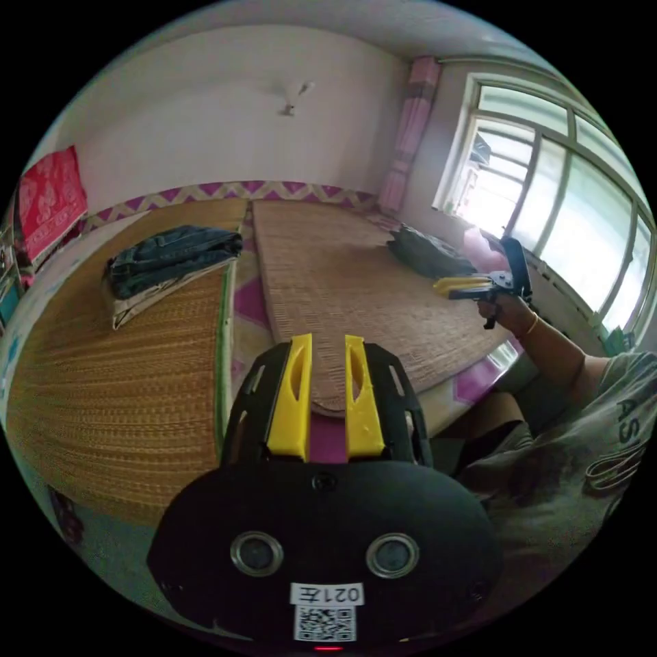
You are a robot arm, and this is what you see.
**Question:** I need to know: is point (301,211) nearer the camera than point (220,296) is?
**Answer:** no

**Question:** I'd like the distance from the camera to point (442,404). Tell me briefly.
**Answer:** The depth of point (442,404) is 12.4 in.

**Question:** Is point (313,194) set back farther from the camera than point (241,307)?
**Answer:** yes

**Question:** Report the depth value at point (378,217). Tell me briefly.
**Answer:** Along the camera's viewing axis, point (378,217) is 62.8 in out.

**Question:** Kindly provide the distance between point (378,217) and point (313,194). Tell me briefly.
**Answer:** The vector from point (378,217) to point (313,194) has a length of 26.9 in.

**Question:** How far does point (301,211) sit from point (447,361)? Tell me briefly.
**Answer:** The distance from point (447,361) to point (301,211) is 52.5 in.

